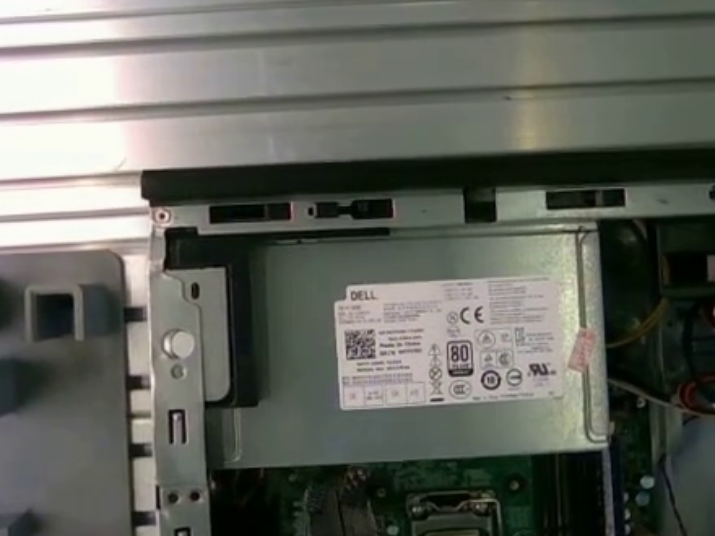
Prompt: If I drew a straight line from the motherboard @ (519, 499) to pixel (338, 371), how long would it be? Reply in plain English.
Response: Close to 0.201 metres.

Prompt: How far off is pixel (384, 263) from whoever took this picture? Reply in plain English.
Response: Depth: 0.221 metres.

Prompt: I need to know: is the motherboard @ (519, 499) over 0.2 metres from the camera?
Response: Yes

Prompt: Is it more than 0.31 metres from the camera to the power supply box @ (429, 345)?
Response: No

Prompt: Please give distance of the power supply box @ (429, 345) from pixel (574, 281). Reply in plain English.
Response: Estimated: 0.055 metres.

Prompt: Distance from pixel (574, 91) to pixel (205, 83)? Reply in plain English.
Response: Just about 0.221 metres.

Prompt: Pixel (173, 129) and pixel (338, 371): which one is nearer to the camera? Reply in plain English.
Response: Looks like pixel (338, 371).

